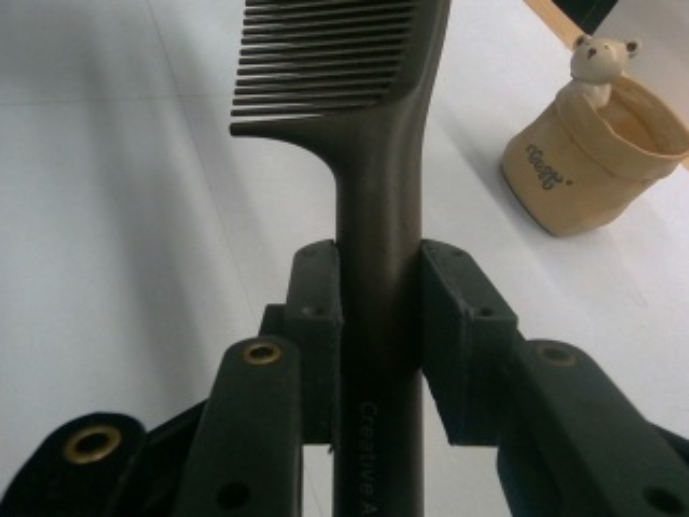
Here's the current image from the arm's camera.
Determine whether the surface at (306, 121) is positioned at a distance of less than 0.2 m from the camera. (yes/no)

yes

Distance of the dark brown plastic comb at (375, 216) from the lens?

85 mm

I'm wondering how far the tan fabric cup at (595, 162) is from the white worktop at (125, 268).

255 mm

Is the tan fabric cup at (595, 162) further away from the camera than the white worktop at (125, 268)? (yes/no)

yes

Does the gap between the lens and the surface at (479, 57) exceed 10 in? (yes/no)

yes

